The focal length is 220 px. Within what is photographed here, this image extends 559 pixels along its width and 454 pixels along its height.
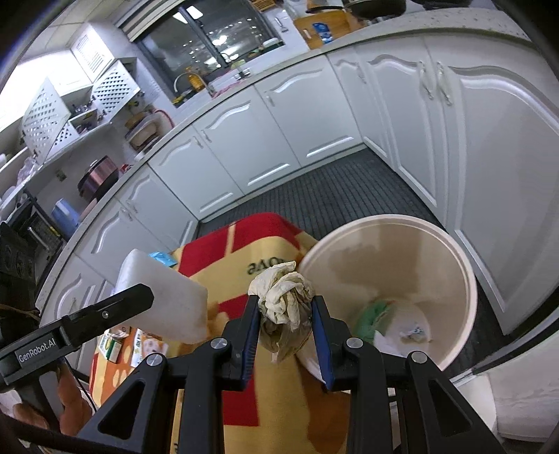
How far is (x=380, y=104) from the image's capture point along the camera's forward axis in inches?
26.54

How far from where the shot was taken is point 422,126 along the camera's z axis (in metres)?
0.476

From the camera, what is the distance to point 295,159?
1.348 m

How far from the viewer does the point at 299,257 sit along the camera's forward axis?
13.28 inches

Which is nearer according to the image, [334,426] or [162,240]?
[334,426]

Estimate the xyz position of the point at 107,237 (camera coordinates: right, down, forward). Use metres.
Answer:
(-0.878, -0.054, 0.829)

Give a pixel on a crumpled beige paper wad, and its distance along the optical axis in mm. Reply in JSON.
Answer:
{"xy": [285, 304], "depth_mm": 106}

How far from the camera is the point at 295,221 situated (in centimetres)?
115.9

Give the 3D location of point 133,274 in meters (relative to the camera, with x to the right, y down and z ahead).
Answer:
(-0.112, 0.020, 0.135)

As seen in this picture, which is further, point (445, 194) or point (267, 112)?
point (267, 112)

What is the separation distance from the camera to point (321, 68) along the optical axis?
90.1 cm

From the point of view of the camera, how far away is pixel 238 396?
0.577ft

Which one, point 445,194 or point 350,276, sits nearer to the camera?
point 350,276

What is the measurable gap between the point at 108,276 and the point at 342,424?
42.03 inches

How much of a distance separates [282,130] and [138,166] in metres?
0.987

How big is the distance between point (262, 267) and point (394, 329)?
0.333 m

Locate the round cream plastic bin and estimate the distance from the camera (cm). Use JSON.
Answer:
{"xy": [461, 279], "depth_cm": 20.6}

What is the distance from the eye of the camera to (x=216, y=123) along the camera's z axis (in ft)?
3.696

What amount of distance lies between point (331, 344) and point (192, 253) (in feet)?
1.211
